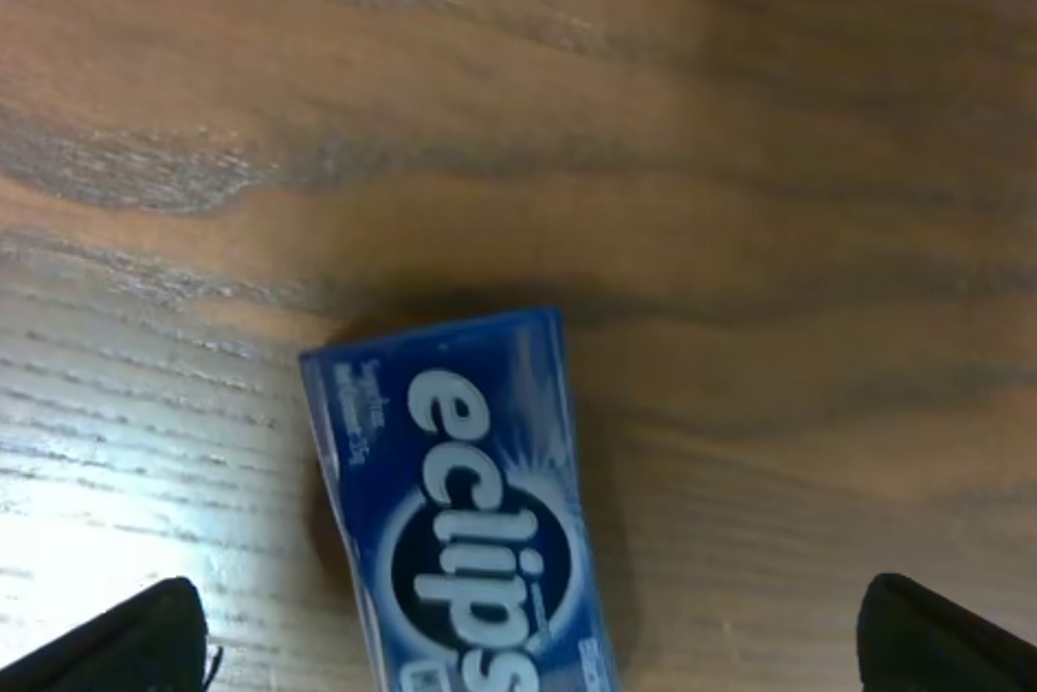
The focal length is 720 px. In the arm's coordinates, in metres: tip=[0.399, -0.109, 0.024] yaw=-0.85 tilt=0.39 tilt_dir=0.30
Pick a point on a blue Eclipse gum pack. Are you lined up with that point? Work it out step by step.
Blue Eclipse gum pack: at (473, 556)
Where the gripper would land: (506, 599)
Gap right in the image ≈ -0.005 m
Gap up in the image ≈ 0.007 m
Image right, in the arm's axes = (cos(yaw), sin(yaw)) = (cos(-0.85), sin(-0.85)) = (0.660, -0.751)
Image up, in the arm's axes = (-sin(yaw), cos(yaw)) = (0.751, 0.660)
Move = gap right × image right + gap up × image up = -0.005 × (0.660, -0.751) + 0.007 × (0.751, 0.660) = (0.002, 0.008) m
Target = tip + move = (0.399, -0.109) + (0.002, 0.008) = (0.401, -0.101) m
Length of the move = √(0.002² + 0.008²) = 0.008 m
Lined up (within 0.02 m)? 0.008 < 0.02, so yes
